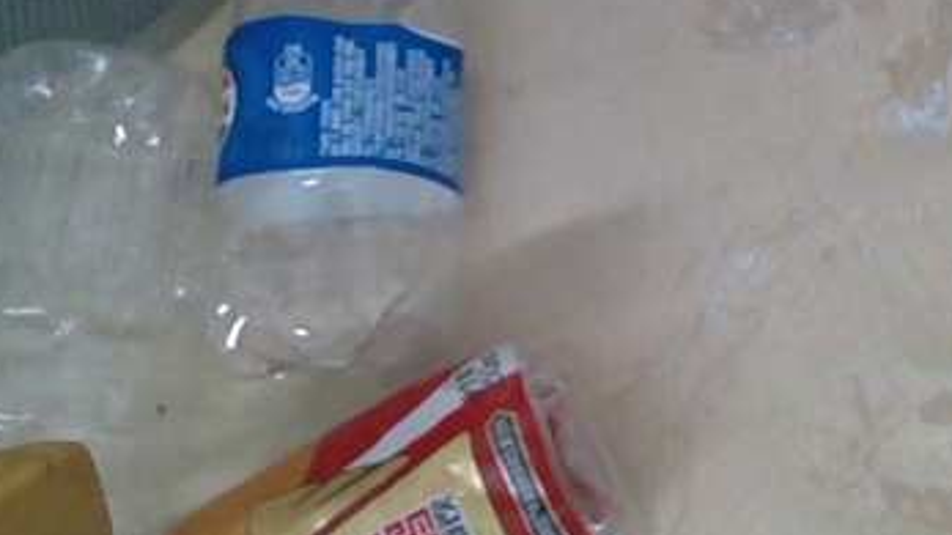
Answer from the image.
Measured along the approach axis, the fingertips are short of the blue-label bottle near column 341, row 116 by 16.4 cm.
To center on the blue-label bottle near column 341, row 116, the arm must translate left.
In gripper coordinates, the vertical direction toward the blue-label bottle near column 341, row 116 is down.
